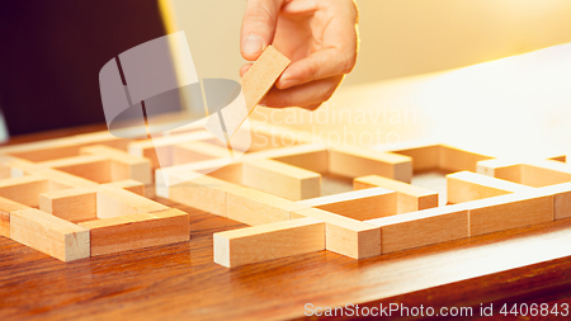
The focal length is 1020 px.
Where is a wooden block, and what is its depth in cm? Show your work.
Location: (269, 241)
Opposite edges: (215, 251), (324, 232)
Size in pixels = √((324 - 215)² + (251 - 232)²) = 111 px
Physical size ≈ 6.8 cm
Depth = focal length · physical size / size in pixels = 1020 · 6.8 / 111 = 62.5 cm
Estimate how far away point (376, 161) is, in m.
0.83
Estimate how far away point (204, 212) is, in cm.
73.5
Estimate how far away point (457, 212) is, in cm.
65.5
